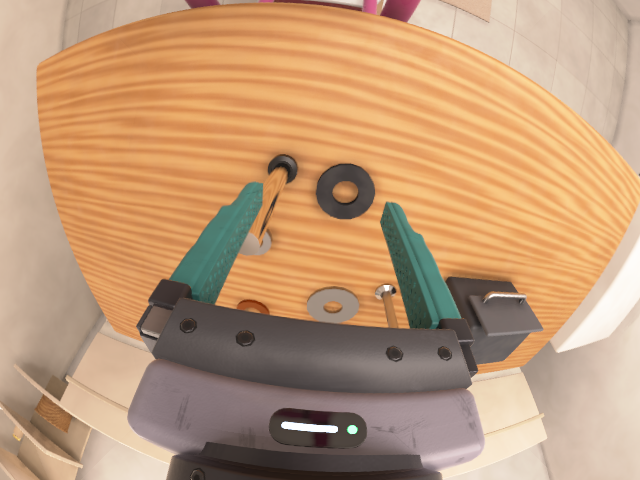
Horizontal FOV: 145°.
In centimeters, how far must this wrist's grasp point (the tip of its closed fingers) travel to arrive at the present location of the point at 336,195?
22.6

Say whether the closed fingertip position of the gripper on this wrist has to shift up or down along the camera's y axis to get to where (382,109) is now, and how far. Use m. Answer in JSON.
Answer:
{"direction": "up", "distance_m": 0.155}

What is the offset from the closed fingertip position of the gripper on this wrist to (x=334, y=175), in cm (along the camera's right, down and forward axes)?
(1.9, -6.8, 19.2)

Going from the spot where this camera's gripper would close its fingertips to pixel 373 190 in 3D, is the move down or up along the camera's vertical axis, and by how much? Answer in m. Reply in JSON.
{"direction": "up", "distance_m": 0.049}

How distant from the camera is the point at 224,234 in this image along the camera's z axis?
10.7 centimetres

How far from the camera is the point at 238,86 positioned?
29.6cm

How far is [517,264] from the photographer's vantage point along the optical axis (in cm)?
45.5

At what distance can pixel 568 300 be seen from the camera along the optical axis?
1.766 feet

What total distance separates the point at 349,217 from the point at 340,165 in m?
0.086

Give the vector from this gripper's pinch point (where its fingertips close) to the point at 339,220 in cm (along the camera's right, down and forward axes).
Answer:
(2.9, -0.7, 24.4)

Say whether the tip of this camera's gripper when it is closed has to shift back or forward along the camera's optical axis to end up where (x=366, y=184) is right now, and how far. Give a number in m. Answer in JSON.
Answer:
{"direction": "forward", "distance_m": 0.198}

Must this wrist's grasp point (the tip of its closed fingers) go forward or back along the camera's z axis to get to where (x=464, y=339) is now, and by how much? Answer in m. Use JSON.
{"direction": "back", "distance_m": 0.094}

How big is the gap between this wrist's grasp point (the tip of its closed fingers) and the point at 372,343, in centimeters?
11.9

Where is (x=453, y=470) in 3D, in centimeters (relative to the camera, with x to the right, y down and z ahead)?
(56.1, 96.9, 64.3)

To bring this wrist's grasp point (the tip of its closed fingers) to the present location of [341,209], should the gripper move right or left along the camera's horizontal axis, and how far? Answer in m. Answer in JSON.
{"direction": "right", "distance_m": 0.031}

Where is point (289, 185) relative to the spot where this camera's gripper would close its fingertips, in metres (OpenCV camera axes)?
(-0.049, -0.058, 0.213)

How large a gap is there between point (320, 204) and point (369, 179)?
0.274 ft

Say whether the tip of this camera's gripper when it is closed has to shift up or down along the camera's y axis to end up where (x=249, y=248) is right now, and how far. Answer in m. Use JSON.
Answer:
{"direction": "down", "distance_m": 0.032}

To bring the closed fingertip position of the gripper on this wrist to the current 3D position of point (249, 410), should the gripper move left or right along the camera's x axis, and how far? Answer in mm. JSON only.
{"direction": "left", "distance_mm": 16}

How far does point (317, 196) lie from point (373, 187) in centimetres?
8.5
